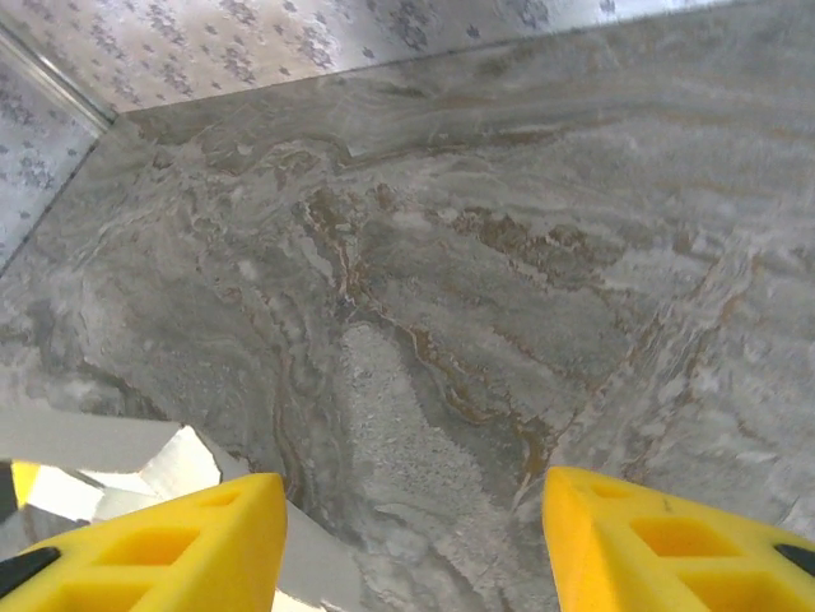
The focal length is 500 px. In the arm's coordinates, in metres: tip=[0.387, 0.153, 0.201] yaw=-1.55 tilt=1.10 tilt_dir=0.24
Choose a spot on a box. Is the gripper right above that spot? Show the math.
Box: at (96, 462)
Spot straight below the gripper: (567, 587)
Offset right in the image ~ -0.157 m
Offset up in the image ~ 0.039 m
Image right, in the arm's axes = (cos(yaw), sin(yaw)) = (cos(-1.55), sin(-1.55)) = (0.021, -1.000)
Image up, in the arm's axes = (-sin(yaw), cos(yaw)) = (1.000, 0.021)
Move = offset right * image right + offset up * image up = -0.157 * (0.021, -1.000) + 0.039 * (1.000, 0.021) = (0.036, 0.158) m
New position = tip + move = (0.387, 0.153) + (0.036, 0.158) = (0.423, 0.311) m
Distance to move = sqrt(0.036**2 + 0.158**2) = 0.162 m
Lined up (within 0.02 m)? 0.162 >= 0.02, so no
